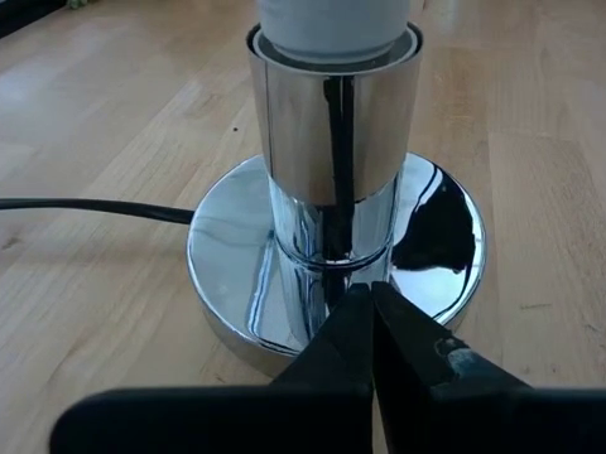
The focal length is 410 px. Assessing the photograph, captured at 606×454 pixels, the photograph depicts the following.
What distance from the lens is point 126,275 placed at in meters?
0.15

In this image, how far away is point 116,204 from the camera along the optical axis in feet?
0.56

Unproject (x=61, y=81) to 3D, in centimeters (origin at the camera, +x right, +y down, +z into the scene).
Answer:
(-15.2, -9.2, 26.8)

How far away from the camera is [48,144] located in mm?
220

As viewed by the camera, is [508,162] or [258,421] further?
[508,162]

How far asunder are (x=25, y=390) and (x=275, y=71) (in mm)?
121

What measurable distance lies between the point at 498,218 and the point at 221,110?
0.16m

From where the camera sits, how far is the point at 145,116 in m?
0.24

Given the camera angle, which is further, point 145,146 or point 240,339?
point 145,146

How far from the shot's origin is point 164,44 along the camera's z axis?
11.82 inches

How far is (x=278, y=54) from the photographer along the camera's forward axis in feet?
0.25

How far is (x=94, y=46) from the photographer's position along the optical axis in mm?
305

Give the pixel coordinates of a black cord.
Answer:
[52, 203]

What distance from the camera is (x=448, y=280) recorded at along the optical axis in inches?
4.75

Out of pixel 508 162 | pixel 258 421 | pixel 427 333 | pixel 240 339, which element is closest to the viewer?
pixel 258 421

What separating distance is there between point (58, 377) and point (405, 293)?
0.11m

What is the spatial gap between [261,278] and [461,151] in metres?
0.12

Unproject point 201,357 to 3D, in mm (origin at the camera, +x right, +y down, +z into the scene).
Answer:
(-31, 40, 128)
